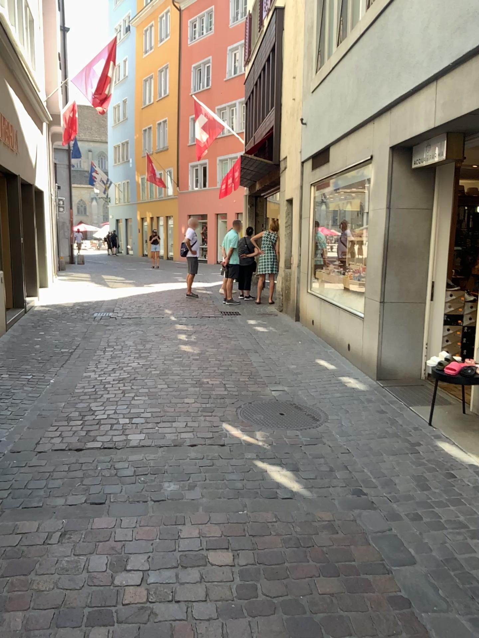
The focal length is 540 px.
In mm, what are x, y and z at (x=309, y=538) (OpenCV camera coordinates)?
(322, 1037, 2506)

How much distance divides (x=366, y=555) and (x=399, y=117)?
3677 mm

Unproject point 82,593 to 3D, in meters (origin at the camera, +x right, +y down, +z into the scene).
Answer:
(-0.62, 1.08, 2.08)

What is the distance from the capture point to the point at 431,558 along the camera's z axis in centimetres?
240

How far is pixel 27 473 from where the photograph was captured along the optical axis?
10.3 ft

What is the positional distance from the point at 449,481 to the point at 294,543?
119cm

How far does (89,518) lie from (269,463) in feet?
3.84

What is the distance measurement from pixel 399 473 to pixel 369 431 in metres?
0.71

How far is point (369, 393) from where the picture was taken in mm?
4879

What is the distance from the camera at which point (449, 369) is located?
402 centimetres

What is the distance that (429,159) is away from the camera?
14.5ft

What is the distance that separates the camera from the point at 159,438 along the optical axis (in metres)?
3.70

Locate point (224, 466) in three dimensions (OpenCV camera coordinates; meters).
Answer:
(-0.10, 0.92, 3.29)

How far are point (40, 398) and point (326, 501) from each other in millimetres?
2726

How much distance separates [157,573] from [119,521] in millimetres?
482

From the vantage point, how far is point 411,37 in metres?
4.25

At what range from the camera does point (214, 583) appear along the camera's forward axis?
215cm

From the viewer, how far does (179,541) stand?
2.45 metres
